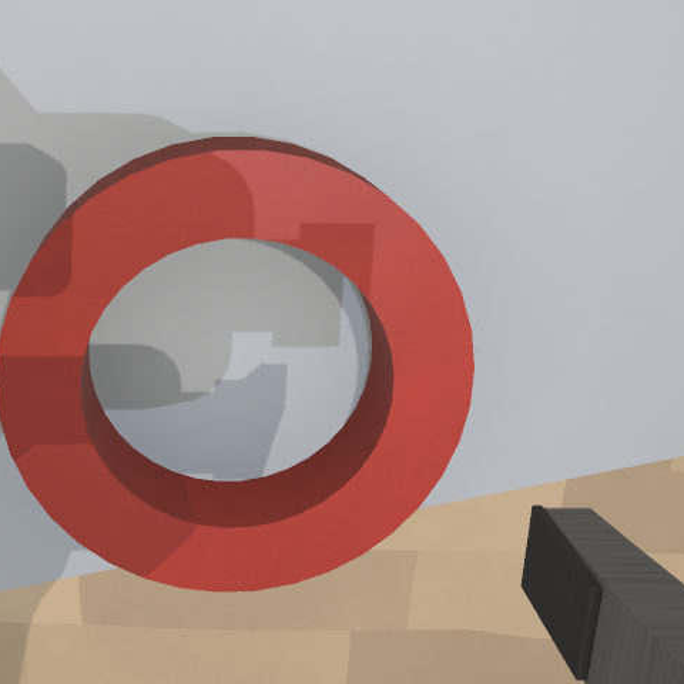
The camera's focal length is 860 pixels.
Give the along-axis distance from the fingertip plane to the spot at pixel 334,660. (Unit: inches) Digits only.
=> 5.1
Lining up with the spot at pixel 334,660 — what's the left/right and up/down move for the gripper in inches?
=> 1.5 to the right / 4.7 down
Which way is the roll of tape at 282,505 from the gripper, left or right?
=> right
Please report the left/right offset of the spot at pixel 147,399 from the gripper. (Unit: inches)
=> 0.7 to the left
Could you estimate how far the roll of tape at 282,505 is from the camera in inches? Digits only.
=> 8.9
